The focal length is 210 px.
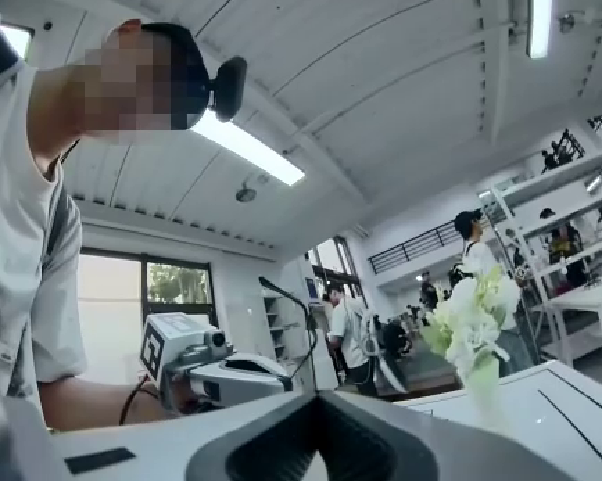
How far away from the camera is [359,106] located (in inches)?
72.95

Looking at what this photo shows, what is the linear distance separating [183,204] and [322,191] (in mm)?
1757

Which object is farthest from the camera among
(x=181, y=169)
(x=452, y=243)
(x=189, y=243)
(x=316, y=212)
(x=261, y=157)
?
(x=452, y=243)

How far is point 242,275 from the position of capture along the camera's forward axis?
320.5 centimetres

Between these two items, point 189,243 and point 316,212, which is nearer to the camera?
point 189,243

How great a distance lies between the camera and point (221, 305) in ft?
8.905

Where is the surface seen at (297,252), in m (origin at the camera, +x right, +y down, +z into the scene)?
(-0.063, 0.216, 3.682)

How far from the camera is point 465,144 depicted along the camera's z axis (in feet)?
7.681

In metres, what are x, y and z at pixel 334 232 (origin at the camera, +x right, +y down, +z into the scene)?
(0.541, -0.141, 3.351)

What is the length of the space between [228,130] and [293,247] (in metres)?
2.512

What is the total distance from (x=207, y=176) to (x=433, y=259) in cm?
415.9

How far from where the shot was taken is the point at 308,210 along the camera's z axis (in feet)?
10.433

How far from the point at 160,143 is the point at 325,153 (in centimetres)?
151.0

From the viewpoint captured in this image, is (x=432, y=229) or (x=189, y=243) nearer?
(x=189, y=243)

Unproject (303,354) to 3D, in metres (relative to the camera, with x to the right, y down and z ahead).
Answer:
(0.006, 1.462, 2.432)

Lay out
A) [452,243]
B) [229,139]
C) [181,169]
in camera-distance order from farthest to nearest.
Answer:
1. [452,243]
2. [181,169]
3. [229,139]

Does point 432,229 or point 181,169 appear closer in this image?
point 181,169

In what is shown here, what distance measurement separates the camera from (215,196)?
2458 mm

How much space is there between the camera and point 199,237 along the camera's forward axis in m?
2.790

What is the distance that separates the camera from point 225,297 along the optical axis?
275.3 cm

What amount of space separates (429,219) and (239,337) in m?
4.310

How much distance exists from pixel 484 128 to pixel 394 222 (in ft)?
8.766

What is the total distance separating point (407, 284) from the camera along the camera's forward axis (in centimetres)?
404.8
